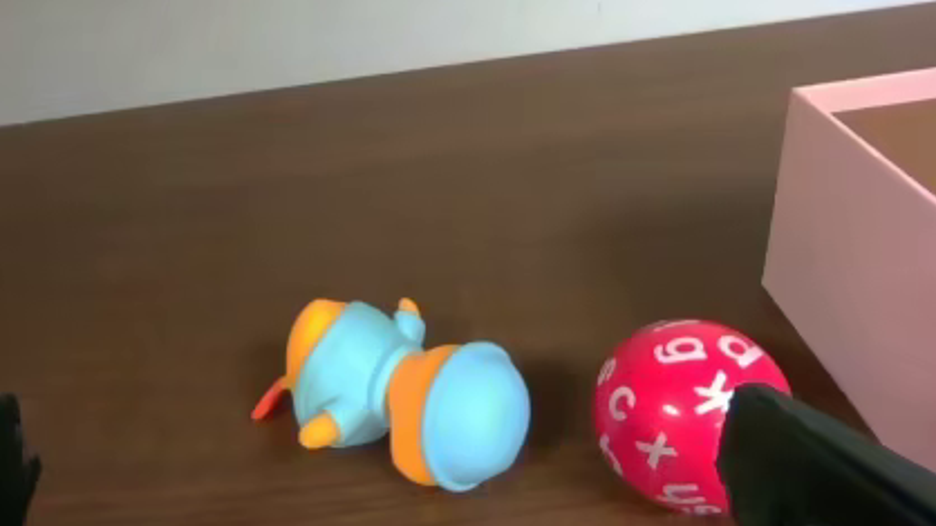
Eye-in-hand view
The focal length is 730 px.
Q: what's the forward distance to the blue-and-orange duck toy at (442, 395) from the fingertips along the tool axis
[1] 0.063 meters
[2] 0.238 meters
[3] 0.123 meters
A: 3
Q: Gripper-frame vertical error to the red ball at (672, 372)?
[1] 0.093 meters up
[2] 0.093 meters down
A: 2
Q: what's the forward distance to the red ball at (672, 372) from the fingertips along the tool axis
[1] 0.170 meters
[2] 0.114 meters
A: 2
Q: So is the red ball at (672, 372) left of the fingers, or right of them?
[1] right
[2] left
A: 1
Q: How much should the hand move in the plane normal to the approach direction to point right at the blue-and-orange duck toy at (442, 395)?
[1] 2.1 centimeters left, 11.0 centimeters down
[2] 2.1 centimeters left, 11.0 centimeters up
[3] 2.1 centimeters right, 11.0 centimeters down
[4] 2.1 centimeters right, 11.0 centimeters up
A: 3
